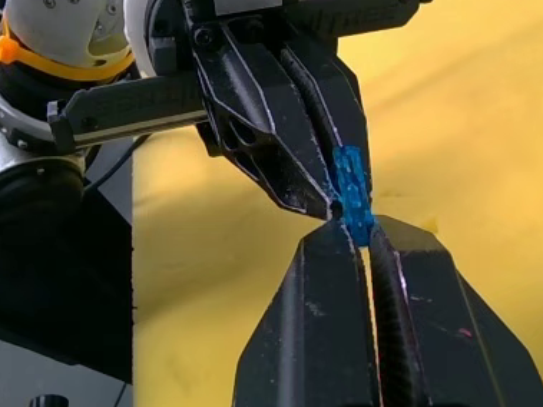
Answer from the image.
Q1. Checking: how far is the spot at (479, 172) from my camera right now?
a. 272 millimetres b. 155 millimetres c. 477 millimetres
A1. a. 272 millimetres

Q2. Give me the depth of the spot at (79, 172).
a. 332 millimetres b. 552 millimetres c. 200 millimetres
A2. a. 332 millimetres

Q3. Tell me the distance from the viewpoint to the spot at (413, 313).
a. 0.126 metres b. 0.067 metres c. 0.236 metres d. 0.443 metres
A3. b. 0.067 metres

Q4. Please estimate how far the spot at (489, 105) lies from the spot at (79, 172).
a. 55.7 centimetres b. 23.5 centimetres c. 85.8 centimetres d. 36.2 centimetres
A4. b. 23.5 centimetres

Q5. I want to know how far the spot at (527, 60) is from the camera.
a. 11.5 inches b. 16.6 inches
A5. a. 11.5 inches

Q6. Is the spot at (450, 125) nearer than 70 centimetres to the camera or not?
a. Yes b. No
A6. a. Yes

